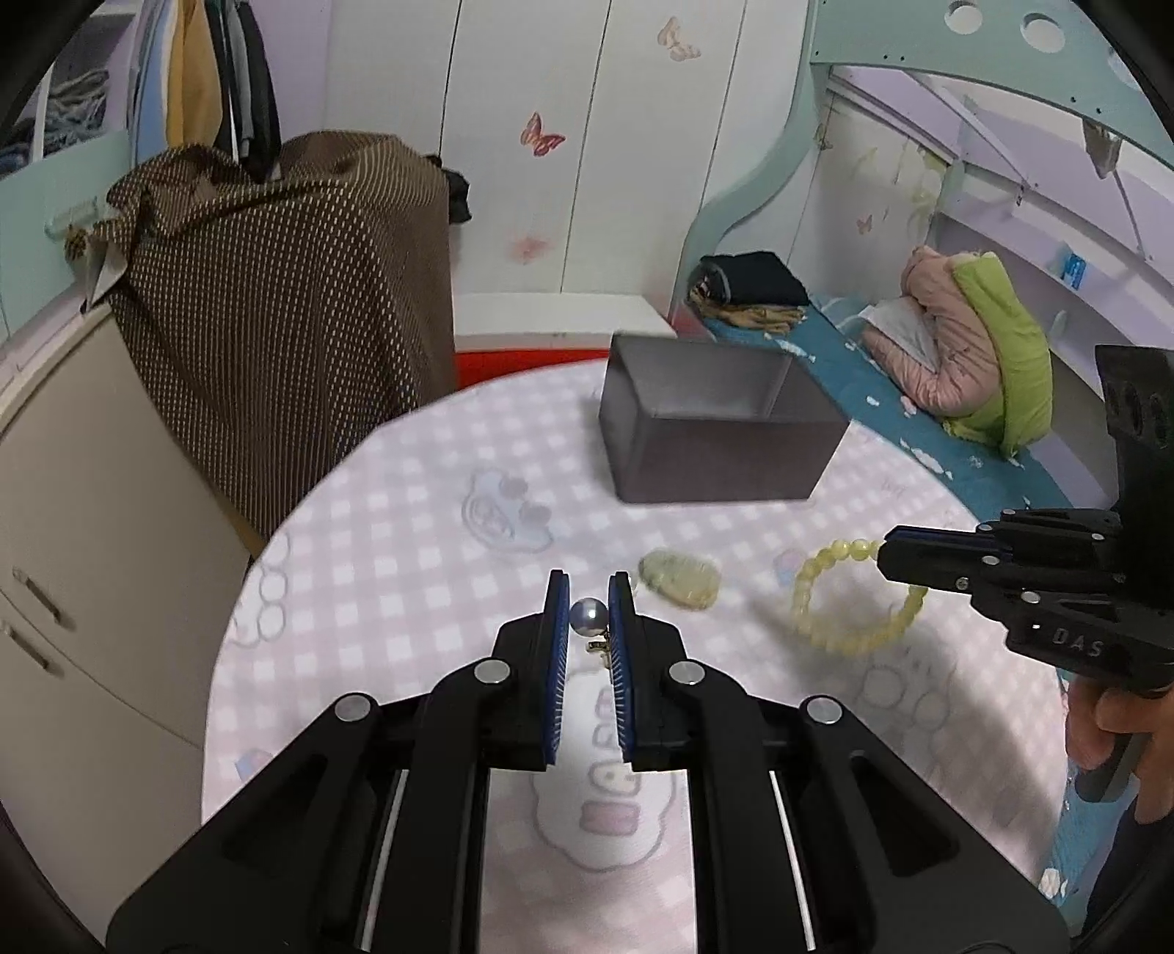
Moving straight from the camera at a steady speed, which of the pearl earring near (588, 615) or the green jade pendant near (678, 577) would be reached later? the green jade pendant
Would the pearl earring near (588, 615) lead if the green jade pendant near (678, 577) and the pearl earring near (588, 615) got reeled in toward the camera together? yes
